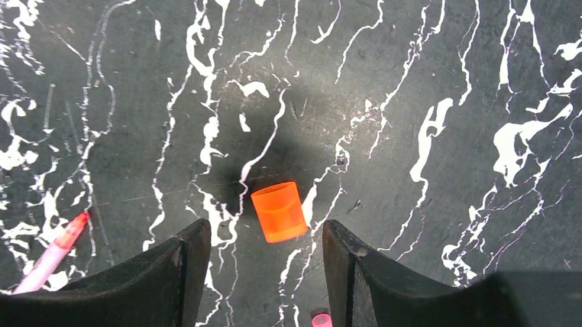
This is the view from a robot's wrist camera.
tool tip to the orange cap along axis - 3 centimetres
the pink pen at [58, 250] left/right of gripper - left
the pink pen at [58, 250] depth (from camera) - 20 centimetres
